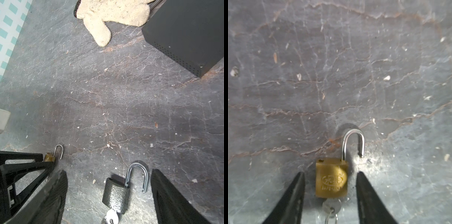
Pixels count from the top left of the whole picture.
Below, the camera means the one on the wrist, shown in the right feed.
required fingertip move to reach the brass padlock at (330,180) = Right 0.2cm, up 0.1cm, back 0.1cm.
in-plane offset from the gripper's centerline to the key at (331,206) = Right 0.3cm, down 2.9cm.
